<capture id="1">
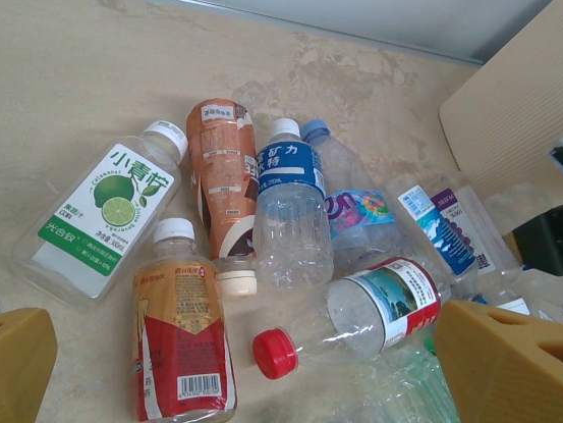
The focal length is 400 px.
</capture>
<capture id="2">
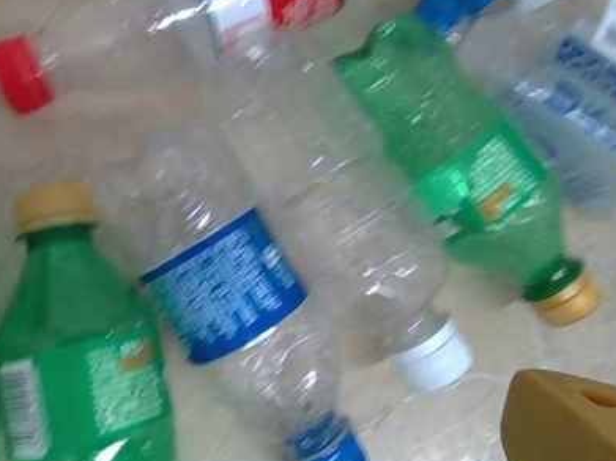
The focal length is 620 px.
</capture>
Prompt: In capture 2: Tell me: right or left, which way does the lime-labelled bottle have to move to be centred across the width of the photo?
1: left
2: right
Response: 1

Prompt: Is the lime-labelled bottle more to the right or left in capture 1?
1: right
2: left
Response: 2

